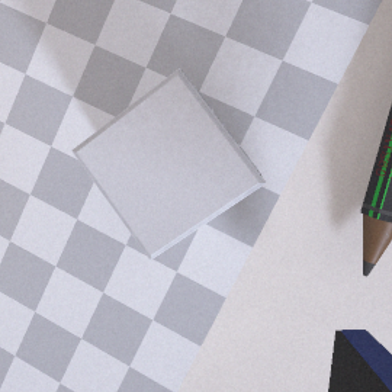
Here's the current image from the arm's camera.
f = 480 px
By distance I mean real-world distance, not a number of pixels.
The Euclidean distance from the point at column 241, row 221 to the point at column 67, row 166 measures 2.0 inches.
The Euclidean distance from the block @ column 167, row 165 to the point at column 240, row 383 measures 2.9 inches.
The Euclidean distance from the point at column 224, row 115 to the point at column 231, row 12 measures 1.1 inches.
